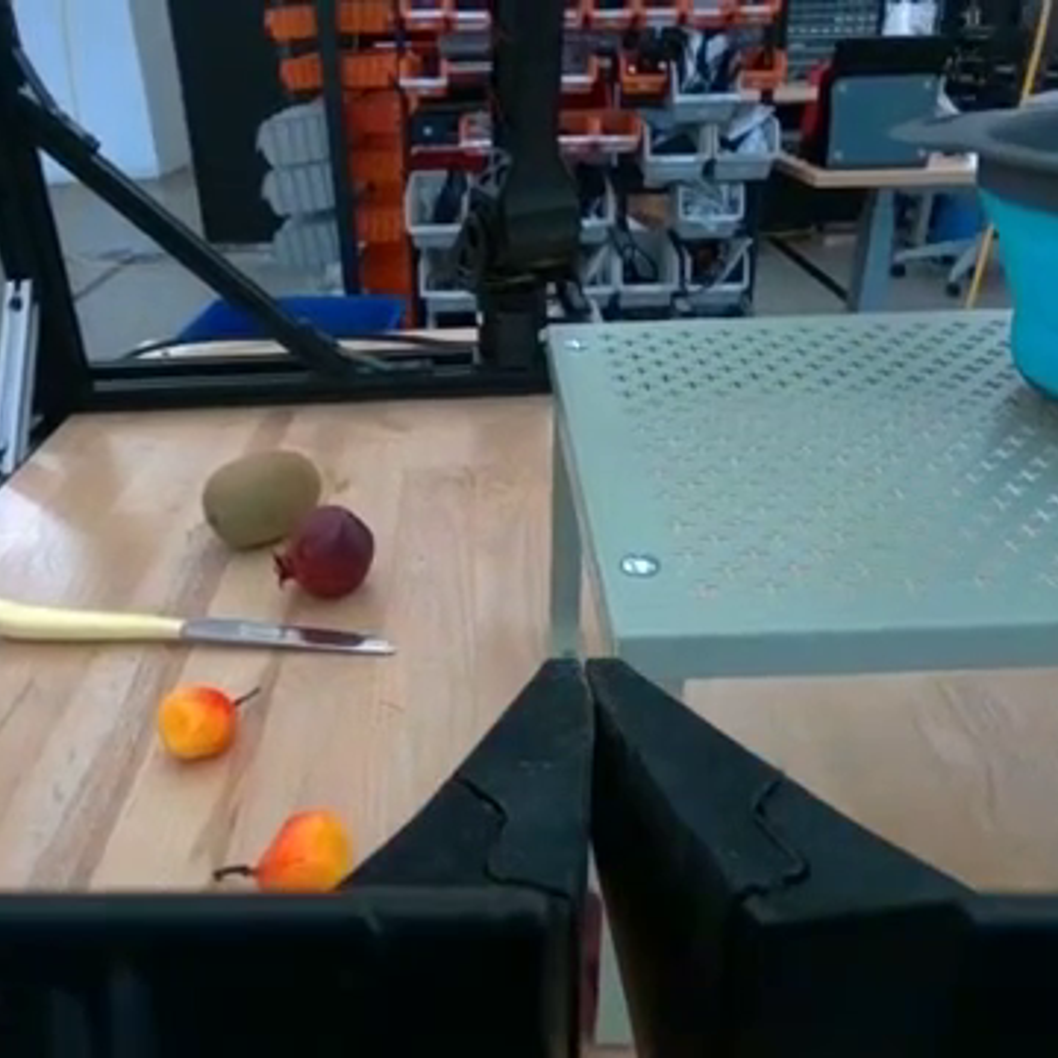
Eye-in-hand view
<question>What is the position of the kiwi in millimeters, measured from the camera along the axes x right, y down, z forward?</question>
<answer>(-128, -25, 542)</answer>
